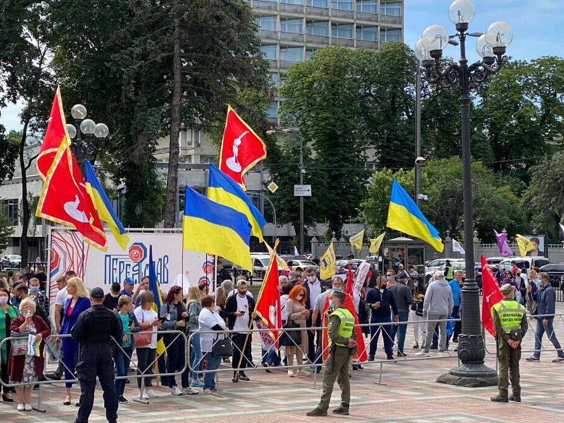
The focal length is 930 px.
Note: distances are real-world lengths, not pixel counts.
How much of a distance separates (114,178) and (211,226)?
93.5ft

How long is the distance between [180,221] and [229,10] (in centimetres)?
3661

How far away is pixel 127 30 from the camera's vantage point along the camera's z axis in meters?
35.0

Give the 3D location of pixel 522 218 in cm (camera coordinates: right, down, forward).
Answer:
(1589, 50, 6218)

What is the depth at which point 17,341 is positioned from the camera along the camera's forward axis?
521 inches

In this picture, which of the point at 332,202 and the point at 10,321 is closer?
the point at 10,321

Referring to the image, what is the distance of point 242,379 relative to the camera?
54.5 ft

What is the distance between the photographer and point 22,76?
112 feet

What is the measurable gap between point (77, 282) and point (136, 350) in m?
1.60

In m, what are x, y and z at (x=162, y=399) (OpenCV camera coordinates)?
(-1.86, 2.93, 14.32)

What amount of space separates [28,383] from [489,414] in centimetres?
655

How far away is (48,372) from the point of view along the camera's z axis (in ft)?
53.3

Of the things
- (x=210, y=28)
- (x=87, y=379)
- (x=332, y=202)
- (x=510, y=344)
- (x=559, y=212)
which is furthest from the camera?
(x=332, y=202)

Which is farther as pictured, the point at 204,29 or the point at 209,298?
the point at 204,29

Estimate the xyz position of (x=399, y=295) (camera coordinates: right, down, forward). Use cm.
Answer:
(257, 185, 2047)

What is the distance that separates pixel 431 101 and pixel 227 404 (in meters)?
61.3

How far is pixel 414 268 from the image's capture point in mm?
42884

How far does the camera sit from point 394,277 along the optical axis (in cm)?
2806

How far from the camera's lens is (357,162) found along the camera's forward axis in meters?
70.6

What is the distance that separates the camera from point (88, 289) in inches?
786

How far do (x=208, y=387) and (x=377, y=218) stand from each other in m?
44.9

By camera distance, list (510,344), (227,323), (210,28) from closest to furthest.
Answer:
(510,344) < (227,323) < (210,28)

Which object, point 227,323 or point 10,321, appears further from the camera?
point 227,323
